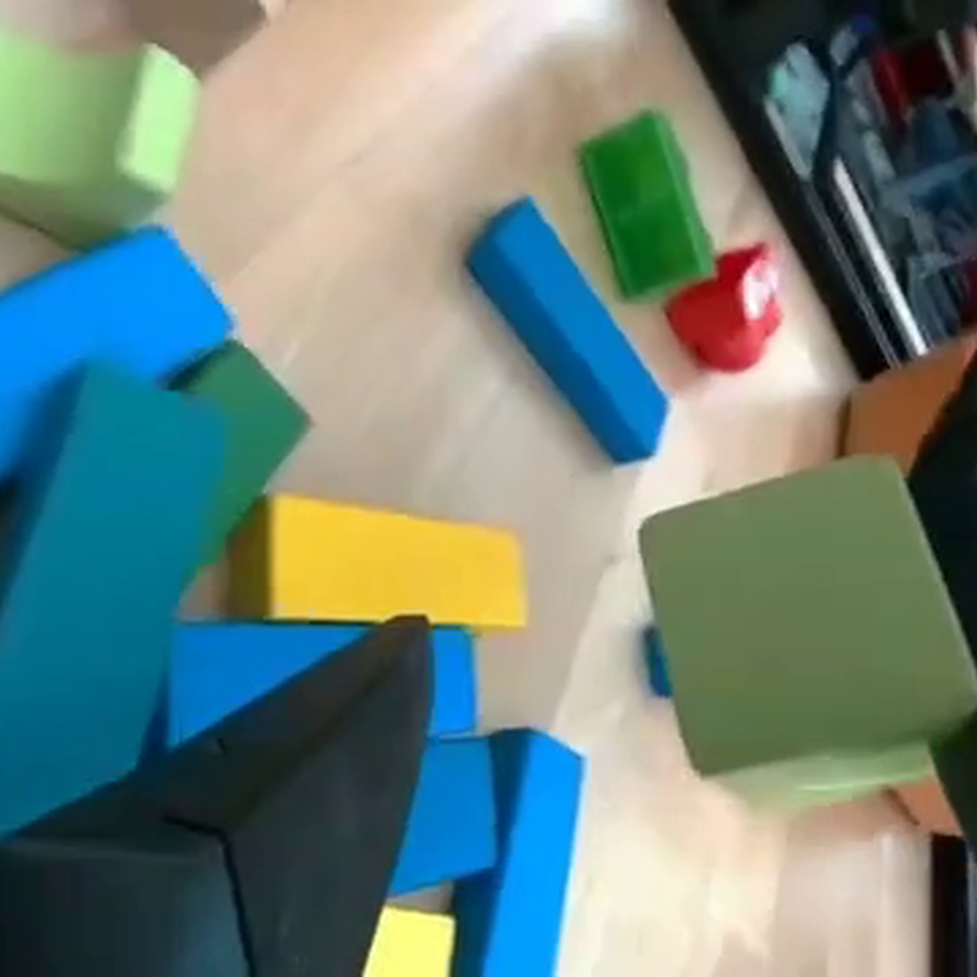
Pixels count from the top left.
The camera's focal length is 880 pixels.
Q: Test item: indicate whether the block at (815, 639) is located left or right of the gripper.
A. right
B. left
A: A. right
